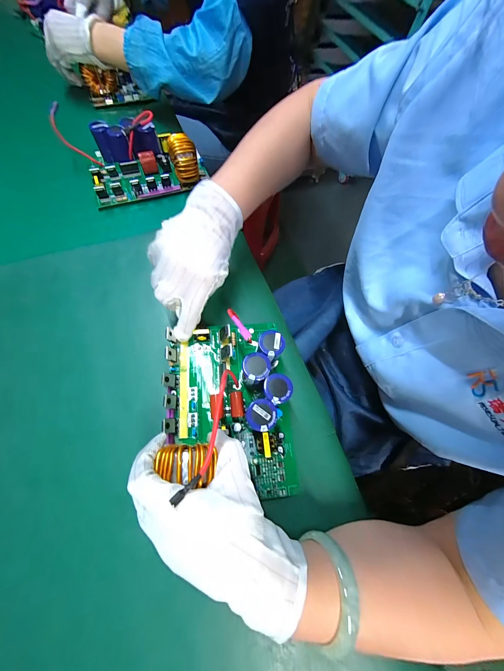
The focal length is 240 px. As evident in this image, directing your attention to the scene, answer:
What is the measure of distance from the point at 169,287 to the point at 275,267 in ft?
3.50

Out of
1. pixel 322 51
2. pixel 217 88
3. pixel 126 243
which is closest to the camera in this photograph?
pixel 126 243

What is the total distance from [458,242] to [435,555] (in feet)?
0.86

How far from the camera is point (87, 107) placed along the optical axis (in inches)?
19.71

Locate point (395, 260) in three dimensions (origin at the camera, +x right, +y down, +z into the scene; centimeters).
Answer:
(15.3, -8.0, 26.0)

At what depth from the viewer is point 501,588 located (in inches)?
7.04

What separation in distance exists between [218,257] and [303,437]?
0.732 feet

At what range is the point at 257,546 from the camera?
178mm

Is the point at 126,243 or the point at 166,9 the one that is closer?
the point at 126,243

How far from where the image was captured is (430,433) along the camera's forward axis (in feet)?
0.82

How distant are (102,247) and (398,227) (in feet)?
1.29

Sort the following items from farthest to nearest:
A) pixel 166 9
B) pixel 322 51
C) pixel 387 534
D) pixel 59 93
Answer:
pixel 322 51 > pixel 59 93 > pixel 166 9 > pixel 387 534

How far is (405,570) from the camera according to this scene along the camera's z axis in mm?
200

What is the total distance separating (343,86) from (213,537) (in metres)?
0.44

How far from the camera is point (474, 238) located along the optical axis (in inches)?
7.10

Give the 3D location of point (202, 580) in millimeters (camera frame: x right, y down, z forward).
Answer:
(-37, 184, 182)

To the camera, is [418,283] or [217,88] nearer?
[418,283]

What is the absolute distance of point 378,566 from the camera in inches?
7.75

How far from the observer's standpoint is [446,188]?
0.21 metres

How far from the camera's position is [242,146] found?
289 mm

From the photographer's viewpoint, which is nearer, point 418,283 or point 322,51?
point 418,283

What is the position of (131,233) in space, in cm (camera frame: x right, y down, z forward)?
(-19.2, -16.2, 38.7)

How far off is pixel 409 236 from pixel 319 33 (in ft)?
7.27
